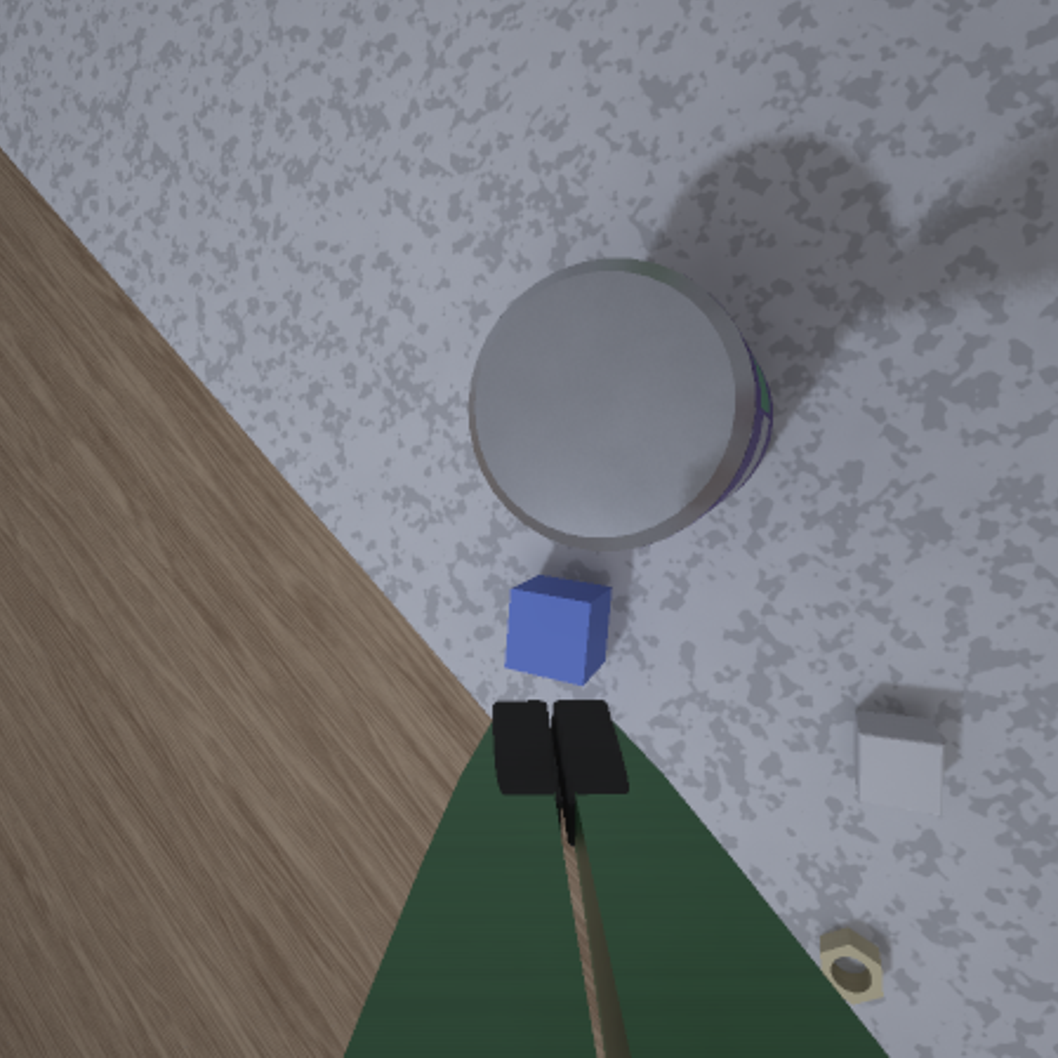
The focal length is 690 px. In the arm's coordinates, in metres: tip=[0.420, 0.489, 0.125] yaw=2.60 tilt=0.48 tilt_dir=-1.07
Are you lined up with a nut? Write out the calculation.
Nut: at (858, 950)
Going straight down, the gripper lands at: (693, 564)
Offset right in the image ~ 0.057 m
Offset up in the image ~ -0.134 m
Image right, in the arm's axes = (cos(yaw), sin(yaw)) = (cos(2.60), sin(2.60)) = (-0.857, 0.516)
Image up, in the arm's axes = (-sin(yaw), cos(yaw)) = (-0.516, -0.857)
Move = offset right * image right + offset up * image up = 0.057 * (-0.857, 0.516) + (-0.134) * (-0.516, -0.857) = (0.020, 0.144) m
Target = tip + move = (0.420, 0.489) + (0.020, 0.144) = (0.440, 0.633) m
Length of the move = sqrt(0.020**2 + 0.144**2) = 0.145 m
Lined up (within 0.02 m)? 0.145 >= 0.02, so no
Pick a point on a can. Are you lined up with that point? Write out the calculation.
Can: at (616, 406)
Going straight down, the gripper lands at: (693, 564)
Offset right in the image ~ -0.003 m
Offset up in the image ~ 0.057 m
Image right, in the arm's axes = (cos(yaw), sin(yaw)) = (cos(2.60), sin(2.60)) = (-0.857, 0.516)
Image up, in the arm's axes = (-sin(yaw), cos(yaw)) = (-0.516, -0.857)
Move = offset right * image right + offset up * image up = -0.003 * (-0.857, 0.516) + 0.057 * (-0.516, -0.857) = (-0.027, -0.050) m
Target = tip + move = (0.420, 0.489) + (-0.027, -0.050) = (0.393, 0.439) m
Length of the move = sqrt((-0.027)**2 + (-0.050)**2) = 0.057 m
Lined up (within 0.02 m)? 0.057 >= 0.02, so no
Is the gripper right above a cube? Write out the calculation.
Cube: at (557, 627)
Going straight down, the gripper lands at: (693, 564)
Offset right in the image ~ -0.045 m
Offset up in the image ~ -0.021 m
Image right, in the arm's axes = (cos(yaw), sin(yaw)) = (cos(2.60), sin(2.60)) = (-0.857, 0.516)
Image up, in the arm's axes = (-sin(yaw), cos(yaw)) = (-0.516, -0.857)
Move = offset right * image right + offset up * image up = -0.045 * (-0.857, 0.516) + (-0.021) * (-0.516, -0.857) = (0.049, -0.005) m
Target = tip + move = (0.420, 0.489) + (0.049, -0.005) = (0.469, 0.484) m
Length of the move = sqrt(0.049**2 + (-0.005)**2) = 0.049 m
Lined up (within 0.02 m)? 0.049 >= 0.02, so no
